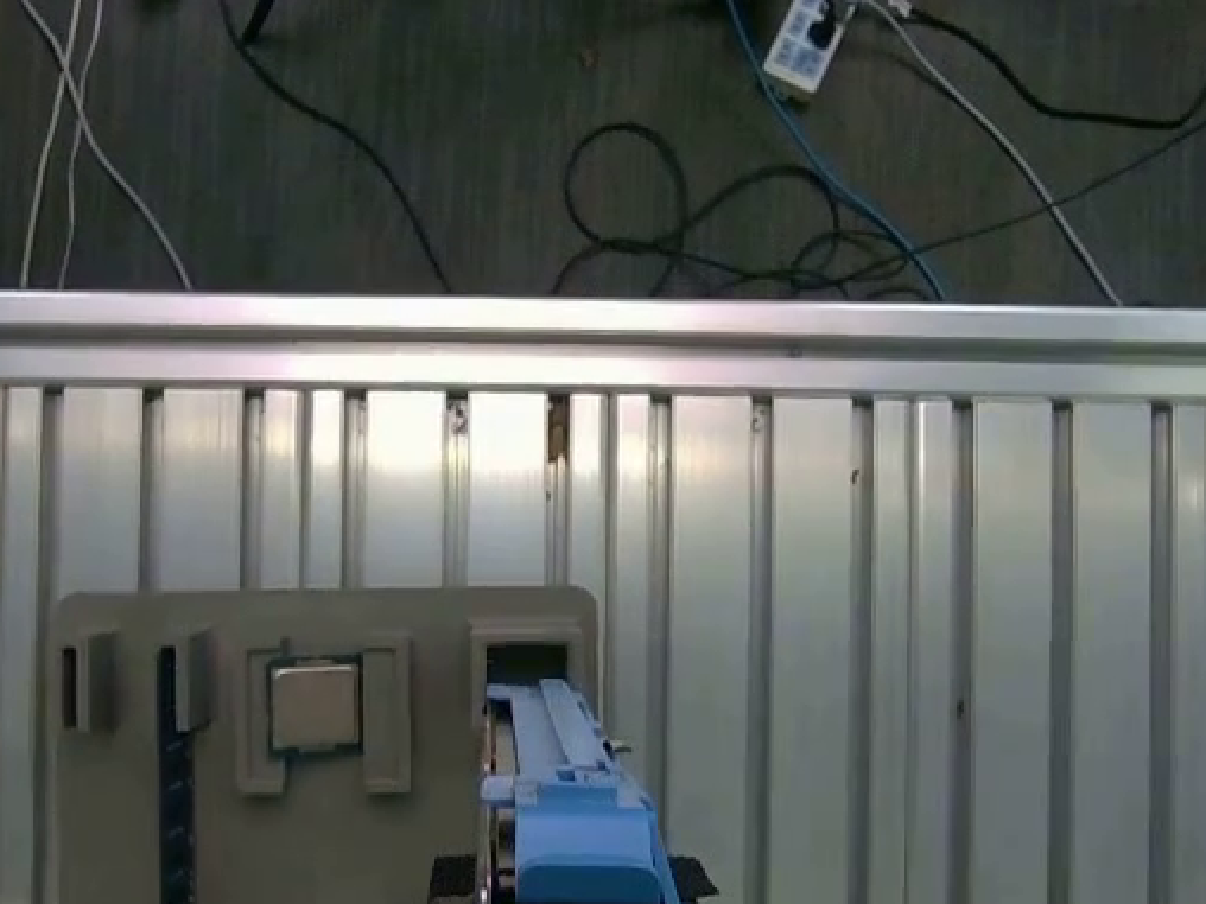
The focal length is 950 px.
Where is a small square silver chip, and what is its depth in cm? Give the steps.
Position in the image: (319, 705)
Opposite edges: (269, 705), (359, 705)
Size in the image = 359 - 269 = 90 px
Physical size ≈ 3.3 cm
Depth = focal length · physical size / size in the image = 950 · 3.3 / 90 = 34.8 cm
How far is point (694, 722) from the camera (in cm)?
37.0
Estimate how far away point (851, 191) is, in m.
1.225
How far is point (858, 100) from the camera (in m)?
1.227
